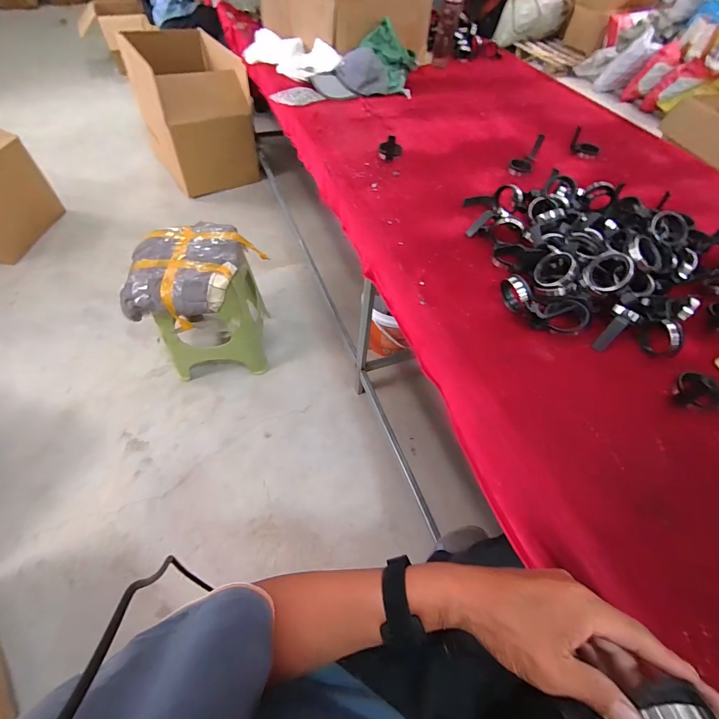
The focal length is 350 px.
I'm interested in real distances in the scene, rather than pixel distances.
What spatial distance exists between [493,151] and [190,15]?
214.4 centimetres

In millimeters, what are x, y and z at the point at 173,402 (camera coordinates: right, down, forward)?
(-654, 152, 1234)

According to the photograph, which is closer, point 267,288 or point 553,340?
point 553,340

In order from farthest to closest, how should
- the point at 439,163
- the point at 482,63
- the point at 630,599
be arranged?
the point at 482,63 > the point at 439,163 > the point at 630,599

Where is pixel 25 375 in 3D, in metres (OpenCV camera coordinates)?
(-1.218, 0.058, 1.282)

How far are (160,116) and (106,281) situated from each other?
2.682 feet

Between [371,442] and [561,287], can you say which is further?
[371,442]

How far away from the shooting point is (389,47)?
1187 mm

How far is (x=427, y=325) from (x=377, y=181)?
455mm

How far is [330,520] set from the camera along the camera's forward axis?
1.040 m

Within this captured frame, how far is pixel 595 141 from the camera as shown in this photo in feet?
3.542

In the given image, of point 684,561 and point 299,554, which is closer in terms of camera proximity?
point 684,561

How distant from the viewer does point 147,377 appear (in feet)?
4.256

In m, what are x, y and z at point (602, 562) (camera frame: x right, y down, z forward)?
(0.301, 0.250, 0.434)

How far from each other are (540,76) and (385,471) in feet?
5.284

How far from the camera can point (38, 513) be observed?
100.4 centimetres

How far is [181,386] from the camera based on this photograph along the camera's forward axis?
1275mm

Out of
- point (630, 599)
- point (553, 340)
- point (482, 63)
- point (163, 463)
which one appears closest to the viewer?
point (630, 599)

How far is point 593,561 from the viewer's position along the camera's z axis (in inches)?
17.14

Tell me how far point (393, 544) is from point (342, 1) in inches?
66.22

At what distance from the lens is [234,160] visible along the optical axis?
1.823 metres

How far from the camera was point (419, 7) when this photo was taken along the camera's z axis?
1272 millimetres

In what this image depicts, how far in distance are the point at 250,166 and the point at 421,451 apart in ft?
5.570
